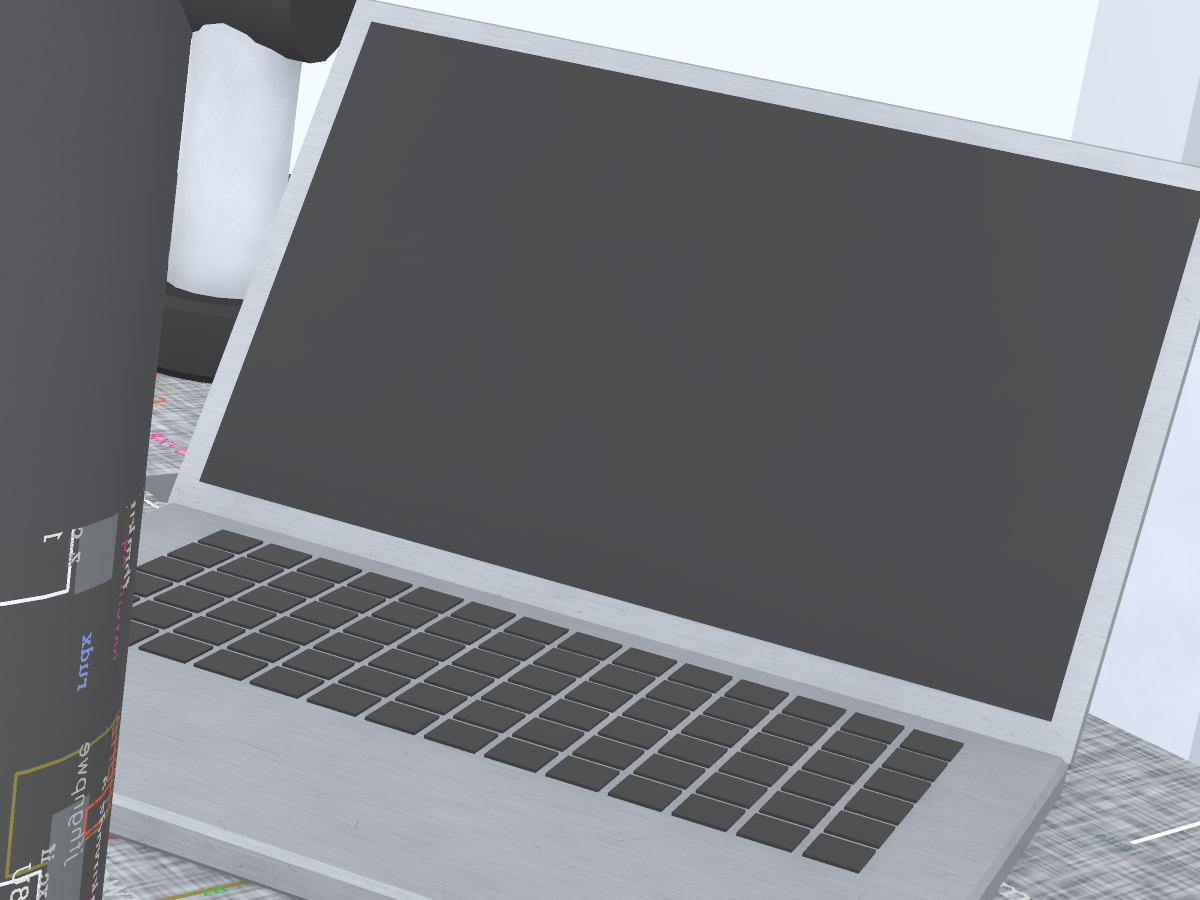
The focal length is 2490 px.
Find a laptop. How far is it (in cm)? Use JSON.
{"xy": [652, 488], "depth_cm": 82.6}
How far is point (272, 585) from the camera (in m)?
0.805
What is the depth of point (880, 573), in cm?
79.7
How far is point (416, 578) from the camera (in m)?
0.834
